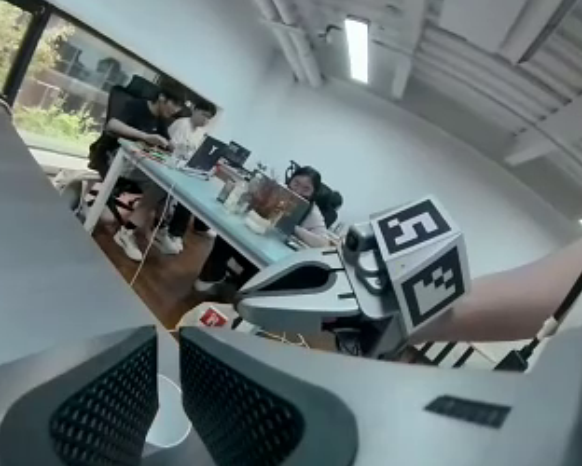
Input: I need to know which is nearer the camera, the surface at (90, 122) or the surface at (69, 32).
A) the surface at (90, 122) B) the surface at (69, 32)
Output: B
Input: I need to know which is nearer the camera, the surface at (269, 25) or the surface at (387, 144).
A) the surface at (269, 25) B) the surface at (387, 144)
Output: A
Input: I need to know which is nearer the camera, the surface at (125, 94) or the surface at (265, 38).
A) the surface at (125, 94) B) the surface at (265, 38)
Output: A
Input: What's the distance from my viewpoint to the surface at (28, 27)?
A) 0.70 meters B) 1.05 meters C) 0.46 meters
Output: B
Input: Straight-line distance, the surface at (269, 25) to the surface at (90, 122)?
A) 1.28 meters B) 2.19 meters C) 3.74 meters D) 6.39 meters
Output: B
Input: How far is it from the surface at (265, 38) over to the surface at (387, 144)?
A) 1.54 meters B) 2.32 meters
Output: B
